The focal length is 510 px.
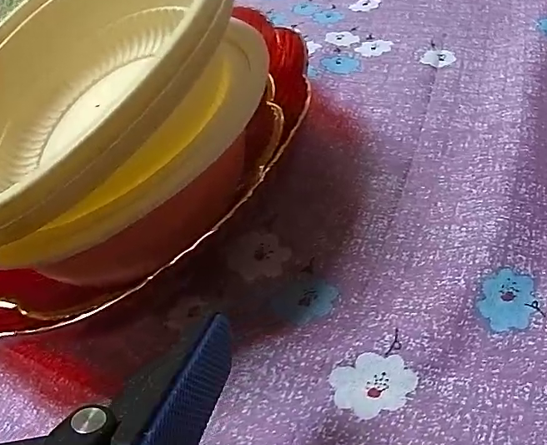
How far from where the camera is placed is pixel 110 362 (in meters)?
0.181

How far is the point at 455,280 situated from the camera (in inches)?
6.47

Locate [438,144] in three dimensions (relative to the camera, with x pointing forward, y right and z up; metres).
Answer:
(0.213, 0.071, 0.034)

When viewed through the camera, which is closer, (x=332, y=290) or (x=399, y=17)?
(x=332, y=290)

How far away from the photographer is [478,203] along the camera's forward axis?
182 mm

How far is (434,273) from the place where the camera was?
0.558 ft

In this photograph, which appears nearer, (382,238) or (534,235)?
(534,235)

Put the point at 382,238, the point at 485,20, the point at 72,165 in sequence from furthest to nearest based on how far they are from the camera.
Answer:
the point at 485,20
the point at 382,238
the point at 72,165

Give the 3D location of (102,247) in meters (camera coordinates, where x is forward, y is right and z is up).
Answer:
(0.148, -0.052, -0.008)

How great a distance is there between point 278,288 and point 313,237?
0.025 metres

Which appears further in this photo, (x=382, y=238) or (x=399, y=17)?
(x=399, y=17)

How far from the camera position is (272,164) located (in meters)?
0.164

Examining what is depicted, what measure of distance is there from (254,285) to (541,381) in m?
0.106

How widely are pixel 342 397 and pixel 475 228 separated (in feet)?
0.254

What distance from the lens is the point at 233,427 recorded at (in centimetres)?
15.5

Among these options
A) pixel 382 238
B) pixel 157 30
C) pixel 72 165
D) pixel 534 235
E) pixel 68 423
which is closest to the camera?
pixel 68 423

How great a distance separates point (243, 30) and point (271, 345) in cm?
11.8

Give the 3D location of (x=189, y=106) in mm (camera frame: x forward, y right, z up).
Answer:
(147, -25, 33)

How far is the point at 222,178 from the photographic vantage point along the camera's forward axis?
0.520ft

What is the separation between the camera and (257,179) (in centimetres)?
16.1

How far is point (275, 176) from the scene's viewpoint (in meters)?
0.225

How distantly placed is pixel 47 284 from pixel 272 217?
95 mm

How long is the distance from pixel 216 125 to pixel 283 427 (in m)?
0.095
